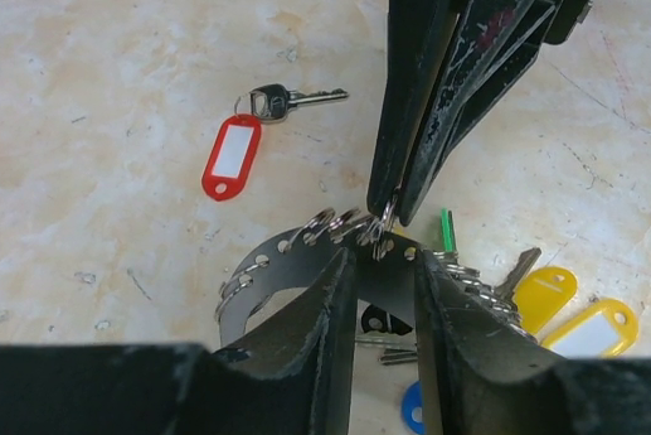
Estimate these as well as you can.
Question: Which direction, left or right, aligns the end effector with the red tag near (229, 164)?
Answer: left

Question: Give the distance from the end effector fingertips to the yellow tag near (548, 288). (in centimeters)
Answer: 10.2 centimeters

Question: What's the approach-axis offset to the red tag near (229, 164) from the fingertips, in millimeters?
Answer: 91 millimeters

